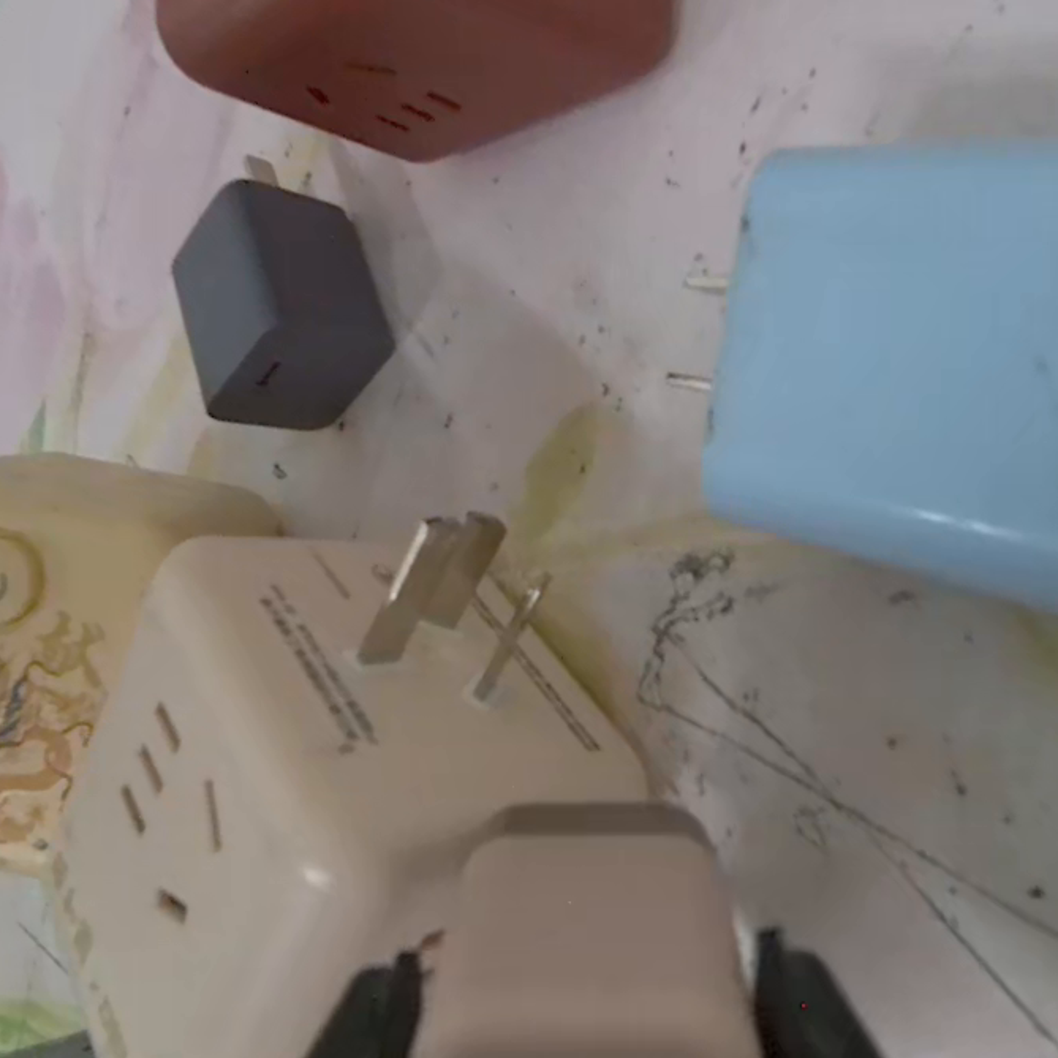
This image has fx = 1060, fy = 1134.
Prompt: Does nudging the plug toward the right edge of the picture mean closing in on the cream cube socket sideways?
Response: no

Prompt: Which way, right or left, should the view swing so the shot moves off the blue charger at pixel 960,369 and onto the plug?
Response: left

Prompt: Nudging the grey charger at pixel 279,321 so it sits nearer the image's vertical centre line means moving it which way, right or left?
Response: right

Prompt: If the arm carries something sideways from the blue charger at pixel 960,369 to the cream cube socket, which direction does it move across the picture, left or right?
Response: left

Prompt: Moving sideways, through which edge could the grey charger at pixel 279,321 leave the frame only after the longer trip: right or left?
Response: right

